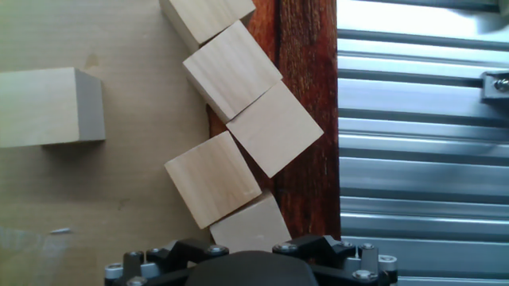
Q: When shrinking the frame from the left edge only, which survives the crop longest, the small block near (274, 128) or the tiny wooden cube near (52, 114)?
A: the small block
Q: If the photo were rotated 180 degrees, would the small block near (274, 128) be to the right or left of the tiny wooden cube near (52, 114)?
A: left
